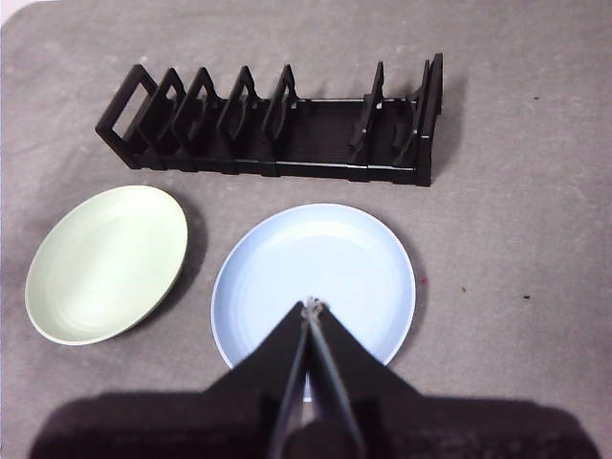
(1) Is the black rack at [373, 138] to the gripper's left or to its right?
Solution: right
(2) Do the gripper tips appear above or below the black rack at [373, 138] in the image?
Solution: below
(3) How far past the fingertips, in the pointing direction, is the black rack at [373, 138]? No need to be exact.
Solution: 40 cm
